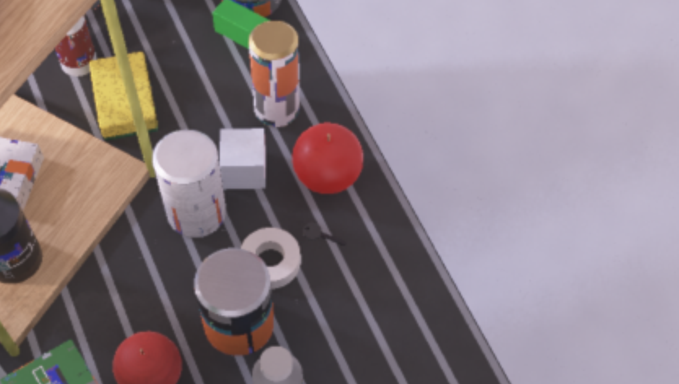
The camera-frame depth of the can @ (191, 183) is 101.1 centimeters.
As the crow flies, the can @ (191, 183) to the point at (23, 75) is 22.5 centimeters.
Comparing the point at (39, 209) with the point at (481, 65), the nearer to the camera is the point at (39, 209).
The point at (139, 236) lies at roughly 111.2 centimeters from the camera.
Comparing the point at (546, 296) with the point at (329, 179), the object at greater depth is the point at (546, 296).
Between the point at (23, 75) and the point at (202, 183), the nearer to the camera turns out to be the point at (23, 75).
